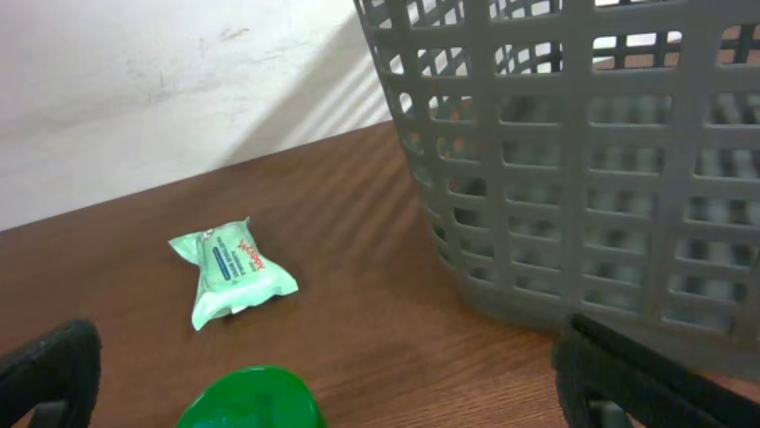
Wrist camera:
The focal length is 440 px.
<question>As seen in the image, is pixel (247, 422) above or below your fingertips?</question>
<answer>In the image, pixel (247, 422) is below the fingertips.</answer>
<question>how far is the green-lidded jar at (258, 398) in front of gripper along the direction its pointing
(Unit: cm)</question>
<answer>5.8 centimeters ahead.</answer>
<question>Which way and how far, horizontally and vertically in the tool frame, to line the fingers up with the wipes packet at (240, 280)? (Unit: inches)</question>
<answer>It's 3.2 inches left and 6.0 inches down.</answer>
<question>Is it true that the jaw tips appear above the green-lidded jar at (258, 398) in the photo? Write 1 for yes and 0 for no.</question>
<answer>1.</answer>
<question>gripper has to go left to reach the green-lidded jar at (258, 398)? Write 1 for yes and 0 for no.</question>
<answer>1</answer>
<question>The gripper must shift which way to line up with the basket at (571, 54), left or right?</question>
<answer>Looks like right.</answer>
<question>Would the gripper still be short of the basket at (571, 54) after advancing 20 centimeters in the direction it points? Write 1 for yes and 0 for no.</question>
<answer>0</answer>
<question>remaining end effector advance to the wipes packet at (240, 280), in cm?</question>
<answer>The wipes packet at (240, 280) is 21.4 centimeters ahead.</answer>
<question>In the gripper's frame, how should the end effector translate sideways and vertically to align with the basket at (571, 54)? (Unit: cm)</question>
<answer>Move the gripper 8.4 centimeters right and 4.5 centimeters up.</answer>
